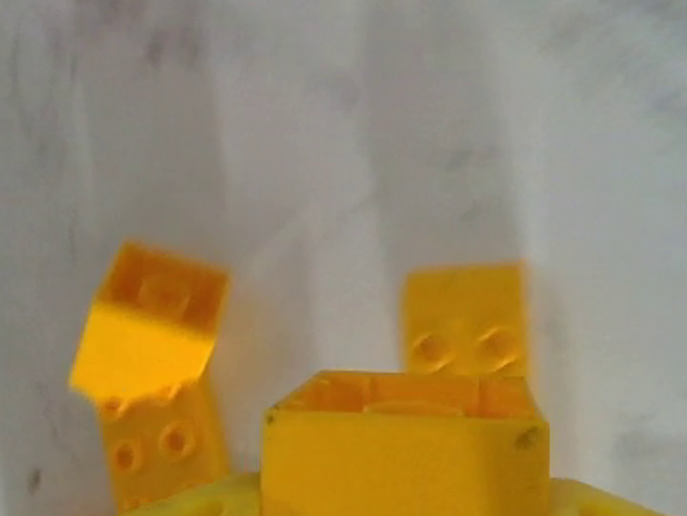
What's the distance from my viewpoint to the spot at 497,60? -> about 8.4 in
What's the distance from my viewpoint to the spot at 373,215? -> about 8.5 in
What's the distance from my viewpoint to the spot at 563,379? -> about 7.7 in
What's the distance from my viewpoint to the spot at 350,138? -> about 8.7 in
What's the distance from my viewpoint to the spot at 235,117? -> about 9.2 in
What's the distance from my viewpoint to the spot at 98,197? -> about 9.5 in
